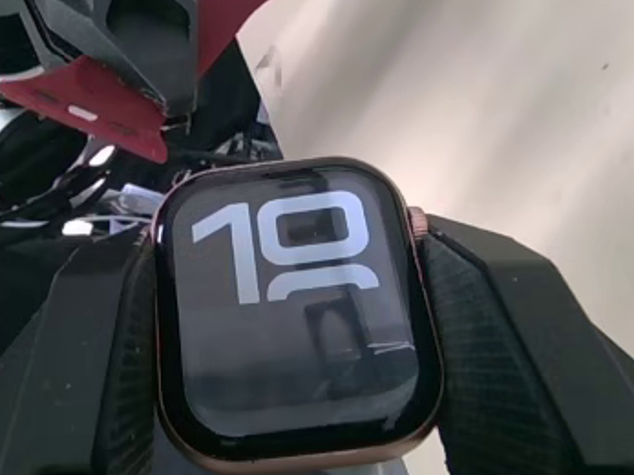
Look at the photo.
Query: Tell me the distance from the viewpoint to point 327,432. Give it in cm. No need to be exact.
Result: About 8 centimeters.
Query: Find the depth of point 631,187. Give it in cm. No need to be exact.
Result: It's 17 centimeters away.
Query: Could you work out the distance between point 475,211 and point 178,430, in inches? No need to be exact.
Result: Around 6 inches.
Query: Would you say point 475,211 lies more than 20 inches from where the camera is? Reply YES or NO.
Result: NO.
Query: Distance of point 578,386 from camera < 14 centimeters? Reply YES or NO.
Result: YES.
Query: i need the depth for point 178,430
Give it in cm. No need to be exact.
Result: The camera is 8 centimeters from point 178,430.
